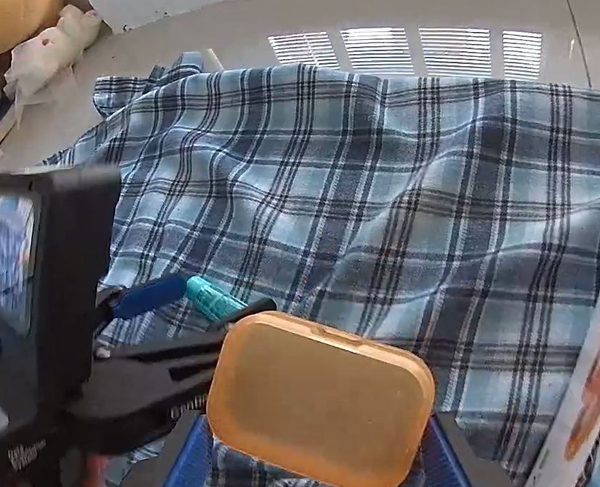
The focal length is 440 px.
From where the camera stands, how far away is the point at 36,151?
20.81 inches

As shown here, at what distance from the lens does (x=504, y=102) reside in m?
0.277

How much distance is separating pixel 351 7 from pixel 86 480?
47.8 centimetres

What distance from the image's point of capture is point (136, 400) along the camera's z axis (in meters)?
0.143

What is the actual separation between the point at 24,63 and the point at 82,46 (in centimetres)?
10.9

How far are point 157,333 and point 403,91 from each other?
10.15 inches

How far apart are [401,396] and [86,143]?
465 millimetres

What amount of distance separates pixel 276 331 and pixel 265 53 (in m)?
0.395

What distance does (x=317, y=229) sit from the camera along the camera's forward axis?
29.6cm

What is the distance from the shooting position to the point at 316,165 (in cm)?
32.4

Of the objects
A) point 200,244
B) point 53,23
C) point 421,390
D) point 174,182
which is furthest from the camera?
point 53,23

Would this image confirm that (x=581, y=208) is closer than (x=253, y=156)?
Yes

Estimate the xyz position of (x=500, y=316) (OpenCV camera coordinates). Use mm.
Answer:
(113, 39, 226)

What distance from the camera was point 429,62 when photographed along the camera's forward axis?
13.72 inches

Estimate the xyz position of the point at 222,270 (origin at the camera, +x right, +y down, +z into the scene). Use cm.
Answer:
(-5.5, 1.8, 30.6)

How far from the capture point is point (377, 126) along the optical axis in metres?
0.313

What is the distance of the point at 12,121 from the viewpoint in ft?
2.026

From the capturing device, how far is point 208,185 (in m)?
0.351

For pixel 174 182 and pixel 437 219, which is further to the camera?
pixel 174 182

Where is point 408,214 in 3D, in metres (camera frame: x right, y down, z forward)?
(0.066, -0.019, 0.266)

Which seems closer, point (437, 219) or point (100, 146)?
point (437, 219)

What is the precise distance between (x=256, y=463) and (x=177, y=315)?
0.410 ft

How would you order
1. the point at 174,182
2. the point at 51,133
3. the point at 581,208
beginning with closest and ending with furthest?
1. the point at 581,208
2. the point at 174,182
3. the point at 51,133
